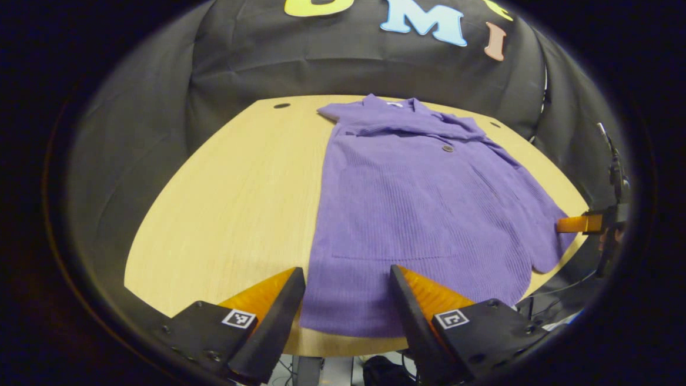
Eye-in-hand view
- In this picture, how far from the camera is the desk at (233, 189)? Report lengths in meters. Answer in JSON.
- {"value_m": 0.247}
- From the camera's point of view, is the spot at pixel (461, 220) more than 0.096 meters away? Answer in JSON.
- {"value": true}
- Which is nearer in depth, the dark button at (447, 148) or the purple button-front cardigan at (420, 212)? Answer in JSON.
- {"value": "purple button-front cardigan"}
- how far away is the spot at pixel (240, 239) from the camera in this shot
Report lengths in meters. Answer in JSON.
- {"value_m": 0.185}
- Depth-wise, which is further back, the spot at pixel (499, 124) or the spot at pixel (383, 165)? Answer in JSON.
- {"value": "spot at pixel (499, 124)"}
